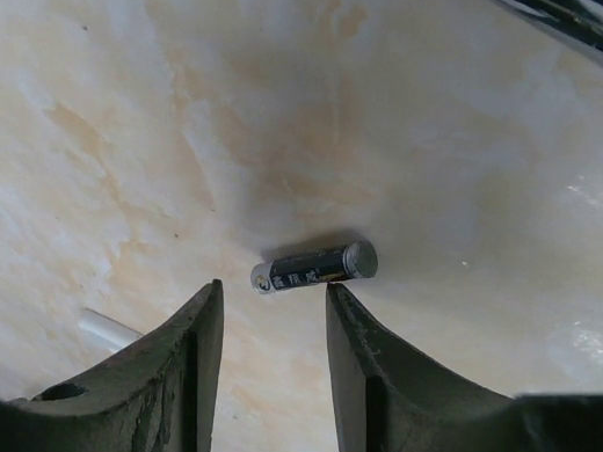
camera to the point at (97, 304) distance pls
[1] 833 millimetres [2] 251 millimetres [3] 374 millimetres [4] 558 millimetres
2

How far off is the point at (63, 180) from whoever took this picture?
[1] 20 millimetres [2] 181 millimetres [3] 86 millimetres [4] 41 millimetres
2

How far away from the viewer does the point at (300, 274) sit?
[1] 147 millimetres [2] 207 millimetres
1

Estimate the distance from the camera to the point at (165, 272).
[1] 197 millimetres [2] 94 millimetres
1

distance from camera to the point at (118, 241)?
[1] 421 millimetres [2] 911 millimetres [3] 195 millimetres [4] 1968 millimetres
3

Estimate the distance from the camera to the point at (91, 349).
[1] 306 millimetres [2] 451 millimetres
1

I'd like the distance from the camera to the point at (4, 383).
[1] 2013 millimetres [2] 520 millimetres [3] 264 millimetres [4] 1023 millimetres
2

